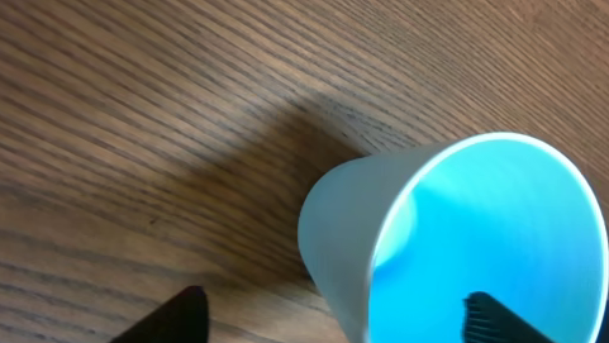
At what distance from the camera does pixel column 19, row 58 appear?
0.140 m.
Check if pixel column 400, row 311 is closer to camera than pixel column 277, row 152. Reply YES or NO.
YES.
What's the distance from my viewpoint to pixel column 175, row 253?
0.157 m.
